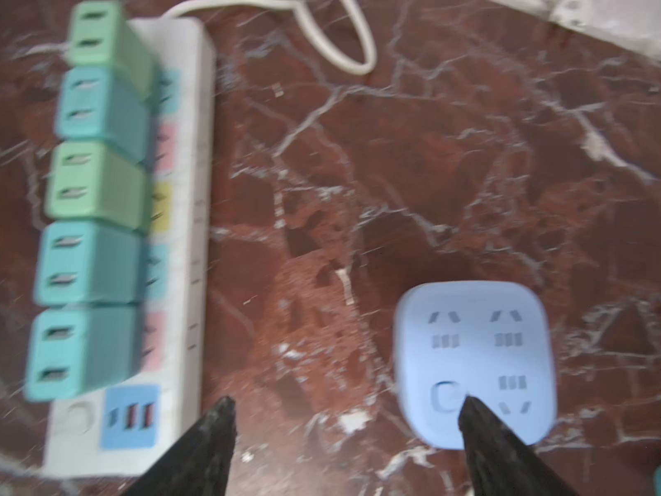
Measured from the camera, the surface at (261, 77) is 25 cm away.
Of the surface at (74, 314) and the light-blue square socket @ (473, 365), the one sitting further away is the light-blue square socket @ (473, 365).
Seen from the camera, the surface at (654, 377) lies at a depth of 20 cm.
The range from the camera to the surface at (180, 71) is 22 cm.
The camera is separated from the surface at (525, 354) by 18 cm.
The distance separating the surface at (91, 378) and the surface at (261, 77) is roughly 24 cm.
